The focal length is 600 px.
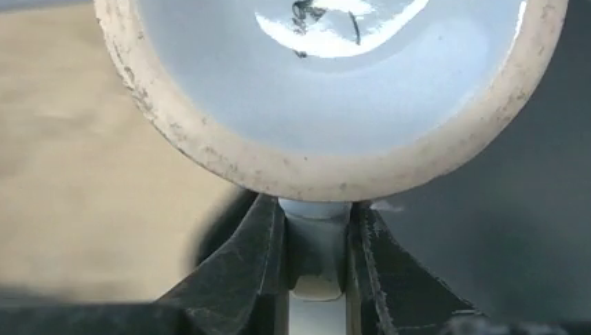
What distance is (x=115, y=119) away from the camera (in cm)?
52.6

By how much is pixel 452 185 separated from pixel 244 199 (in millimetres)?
144

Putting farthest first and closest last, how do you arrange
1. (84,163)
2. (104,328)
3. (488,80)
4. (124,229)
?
(84,163)
(124,229)
(488,80)
(104,328)

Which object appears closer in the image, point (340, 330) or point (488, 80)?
point (488, 80)

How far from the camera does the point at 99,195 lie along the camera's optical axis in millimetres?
510

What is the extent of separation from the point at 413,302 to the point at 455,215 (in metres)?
0.315

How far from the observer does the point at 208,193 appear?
1.530ft

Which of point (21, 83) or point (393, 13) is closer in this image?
point (393, 13)

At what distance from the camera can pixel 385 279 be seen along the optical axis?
0.091 m

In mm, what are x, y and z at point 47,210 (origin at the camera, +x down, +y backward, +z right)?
(36, -529, -213)

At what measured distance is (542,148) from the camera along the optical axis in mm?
373

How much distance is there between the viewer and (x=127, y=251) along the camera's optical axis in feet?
1.584

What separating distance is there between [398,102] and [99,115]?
1.587ft

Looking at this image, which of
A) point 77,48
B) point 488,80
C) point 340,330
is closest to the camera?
point 488,80

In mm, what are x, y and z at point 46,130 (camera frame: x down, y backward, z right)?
(-35, -557, -228)

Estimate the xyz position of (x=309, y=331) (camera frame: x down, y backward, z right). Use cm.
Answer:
(10.8, -40.4, 1.0)

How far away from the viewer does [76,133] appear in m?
0.541

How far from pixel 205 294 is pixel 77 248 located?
1.483 ft

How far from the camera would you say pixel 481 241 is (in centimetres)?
37.4

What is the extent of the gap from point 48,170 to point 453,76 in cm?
51.3

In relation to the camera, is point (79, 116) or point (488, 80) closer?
point (488, 80)

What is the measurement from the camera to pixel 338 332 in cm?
39.6
